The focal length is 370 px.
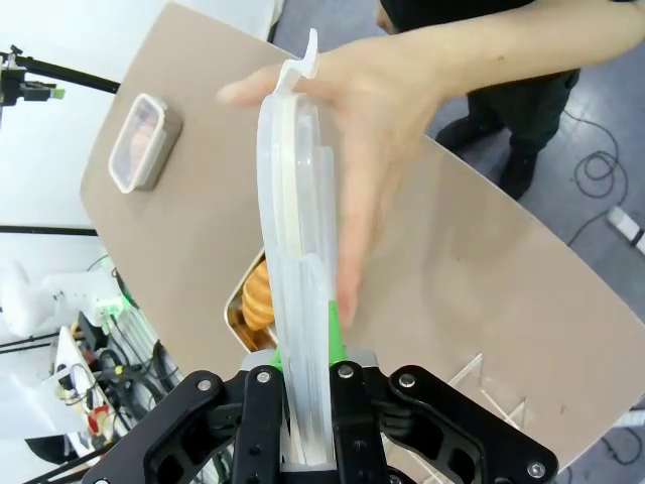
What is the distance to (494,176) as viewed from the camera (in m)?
1.177

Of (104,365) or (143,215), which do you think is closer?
(143,215)

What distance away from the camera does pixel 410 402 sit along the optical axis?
0.096 metres

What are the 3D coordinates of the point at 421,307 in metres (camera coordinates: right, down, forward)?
(0.123, 0.072, 0.446)

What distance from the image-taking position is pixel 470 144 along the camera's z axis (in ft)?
3.980

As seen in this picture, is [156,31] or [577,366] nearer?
[577,366]

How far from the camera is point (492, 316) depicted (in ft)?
1.322

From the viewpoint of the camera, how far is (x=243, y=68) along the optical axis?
23.03 inches

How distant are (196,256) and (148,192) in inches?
8.19

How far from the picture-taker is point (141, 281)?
0.731 meters

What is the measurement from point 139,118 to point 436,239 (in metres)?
0.630

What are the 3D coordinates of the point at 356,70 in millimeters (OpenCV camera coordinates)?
(19, -107, 201)

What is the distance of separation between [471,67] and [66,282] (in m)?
1.010

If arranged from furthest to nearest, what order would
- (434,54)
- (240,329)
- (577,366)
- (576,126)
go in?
(576,126)
(240,329)
(577,366)
(434,54)

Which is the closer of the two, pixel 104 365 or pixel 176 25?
pixel 176 25

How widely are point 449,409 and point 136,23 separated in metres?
1.463

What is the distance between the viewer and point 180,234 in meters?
0.659

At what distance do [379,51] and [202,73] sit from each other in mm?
561

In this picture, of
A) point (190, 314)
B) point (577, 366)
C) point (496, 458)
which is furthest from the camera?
point (190, 314)

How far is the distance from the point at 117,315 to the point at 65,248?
3.477 ft

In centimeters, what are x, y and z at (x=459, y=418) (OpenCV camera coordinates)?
(3.6, 4.5, 8.6)

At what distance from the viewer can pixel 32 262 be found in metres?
1.513

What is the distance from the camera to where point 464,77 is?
21.3cm
